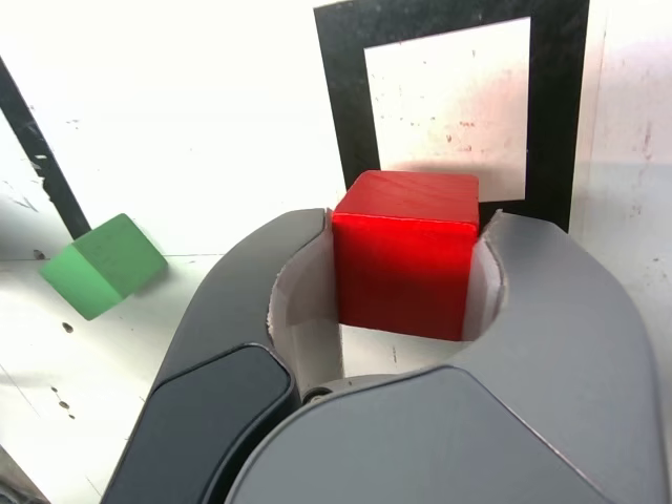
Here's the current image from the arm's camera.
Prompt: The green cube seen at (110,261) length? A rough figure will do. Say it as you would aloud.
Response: six centimetres

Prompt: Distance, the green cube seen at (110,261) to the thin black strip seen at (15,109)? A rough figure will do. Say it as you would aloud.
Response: ten centimetres

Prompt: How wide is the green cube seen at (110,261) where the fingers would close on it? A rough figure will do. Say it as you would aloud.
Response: four centimetres

